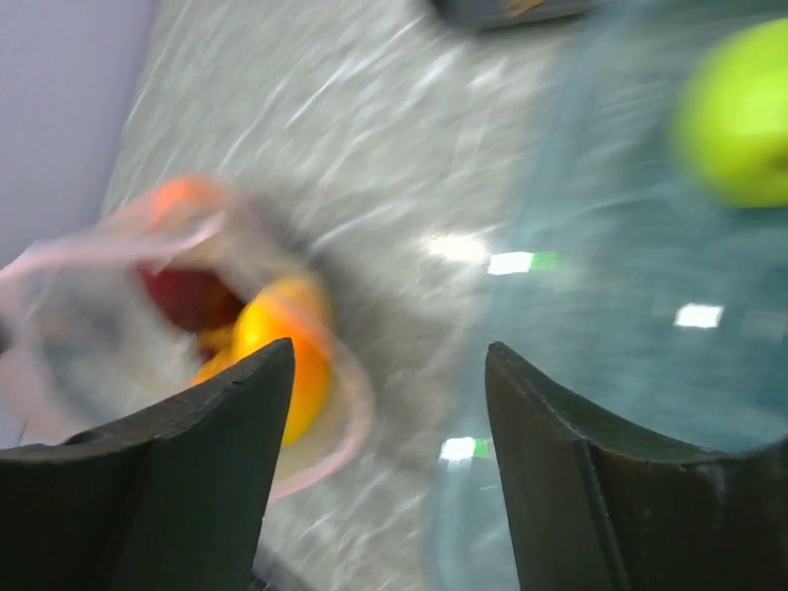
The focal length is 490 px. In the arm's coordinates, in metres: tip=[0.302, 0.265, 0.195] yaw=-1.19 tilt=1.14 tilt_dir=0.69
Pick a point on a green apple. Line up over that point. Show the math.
Green apple: at (731, 116)
Where the gripper would land: (558, 364)
Error right in the image ≈ 0.100 m
Error up in the image ≈ 0.104 m
Image right, in the arm's axes = (cos(yaw), sin(yaw)) = (cos(-1.19), sin(-1.19)) = (0.372, -0.928)
Image up, in the arm's axes = (-sin(yaw), cos(yaw)) = (0.928, 0.372)
Move = error right × image right + error up × image up = 0.100 × (0.372, -0.928) + 0.104 × (0.928, 0.372) = (0.134, -0.054) m
Goal = tip + move = (0.302, 0.265) + (0.134, -0.054) = (0.436, 0.211) m
Length of the move = √(0.134² + (-0.054)²) = 0.144 m
Lined up already (within 0.02 m)? 0.144 ≥ 0.02, so no
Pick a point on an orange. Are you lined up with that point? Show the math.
Orange: at (291, 308)
Where the gripper would land: (558, 364)
Error right in the image ≈ -0.153 m
Error up in the image ≈ 0.038 m
Image right, in the arm's axes = (cos(yaw), sin(yaw)) = (cos(-1.19), sin(-1.19)) = (0.372, -0.928)
Image up, in the arm's axes = (-sin(yaw), cos(yaw)) = (0.928, 0.372)
Move = error right × image right + error up × image up = -0.153 × (0.372, -0.928) + 0.038 × (0.928, 0.372) = (-0.022, 0.156) m
Goal = tip + move = (0.302, 0.265) + (-0.022, 0.156) = (0.280, 0.421) m
Length of the move = √((-0.022)² + 0.156²) = 0.158 m
Lined up (within 0.02 m)? 0.158 ≥ 0.02, so no
